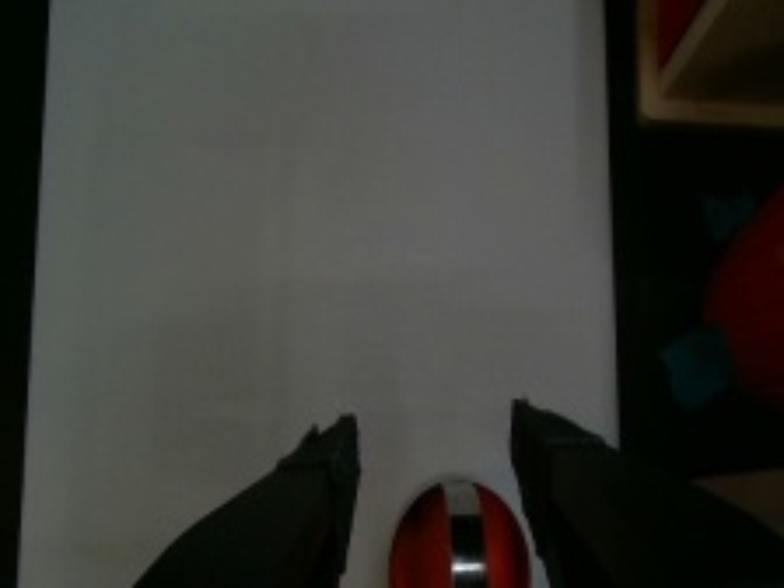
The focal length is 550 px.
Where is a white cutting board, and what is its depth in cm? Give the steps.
Location: (295, 176)
Edge pixels: (35, 308), (609, 318)
Apparent size = √((609 − 35)² + (318 − 308)²) = 574 px
True size ≈ 26.7 cm
Distance from the camera = focal length × true size ÷ apparent size = 550 × 26.7 ÷ 574 = 25.6 cm
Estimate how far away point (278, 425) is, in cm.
24.9
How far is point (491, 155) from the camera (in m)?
0.259
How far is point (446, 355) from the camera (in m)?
0.252
